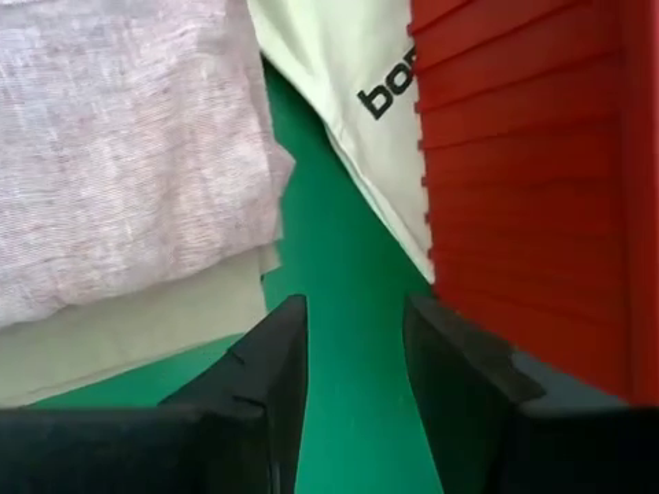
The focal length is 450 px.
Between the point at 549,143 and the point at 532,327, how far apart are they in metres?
0.122

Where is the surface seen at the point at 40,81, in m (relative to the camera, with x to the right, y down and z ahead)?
(-0.118, -0.068, 0.175)

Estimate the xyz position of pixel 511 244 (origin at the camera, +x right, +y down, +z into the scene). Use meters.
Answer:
(0.125, -0.001, 0.316)

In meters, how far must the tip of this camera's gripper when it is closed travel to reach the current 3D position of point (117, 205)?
0.143

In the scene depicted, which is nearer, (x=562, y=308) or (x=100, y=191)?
(x=100, y=191)

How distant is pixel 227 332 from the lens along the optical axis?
0.270 metres

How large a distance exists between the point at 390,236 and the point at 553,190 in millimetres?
144

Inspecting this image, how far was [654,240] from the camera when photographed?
218 millimetres

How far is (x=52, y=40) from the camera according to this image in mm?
175

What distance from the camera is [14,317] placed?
0.194 m

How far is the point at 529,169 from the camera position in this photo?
29.1 centimetres

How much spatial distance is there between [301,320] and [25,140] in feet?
0.519

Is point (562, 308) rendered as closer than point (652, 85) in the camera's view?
No

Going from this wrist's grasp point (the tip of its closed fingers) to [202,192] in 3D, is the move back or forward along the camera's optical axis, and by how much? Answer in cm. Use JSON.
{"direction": "forward", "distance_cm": 11.2}

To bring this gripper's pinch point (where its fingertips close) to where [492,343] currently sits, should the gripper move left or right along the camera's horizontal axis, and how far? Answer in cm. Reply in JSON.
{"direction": "right", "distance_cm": 2.4}

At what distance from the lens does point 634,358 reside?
0.239m

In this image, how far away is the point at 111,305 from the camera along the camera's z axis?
9.47 inches

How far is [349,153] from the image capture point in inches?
13.84

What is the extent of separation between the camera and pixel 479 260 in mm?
349

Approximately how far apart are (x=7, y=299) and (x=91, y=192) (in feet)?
0.195

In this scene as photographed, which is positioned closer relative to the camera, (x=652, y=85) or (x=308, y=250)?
(x=652, y=85)

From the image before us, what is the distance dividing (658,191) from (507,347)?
184mm

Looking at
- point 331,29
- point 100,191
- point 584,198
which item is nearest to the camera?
point 100,191

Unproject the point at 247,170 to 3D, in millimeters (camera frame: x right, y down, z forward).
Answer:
(-42, -39, 225)

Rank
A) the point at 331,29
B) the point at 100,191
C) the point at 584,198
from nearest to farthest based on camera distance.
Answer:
1. the point at 100,191
2. the point at 584,198
3. the point at 331,29

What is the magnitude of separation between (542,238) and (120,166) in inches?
9.79

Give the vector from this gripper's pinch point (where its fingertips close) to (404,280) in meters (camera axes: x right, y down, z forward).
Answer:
(0.061, 0.011, 0.292)
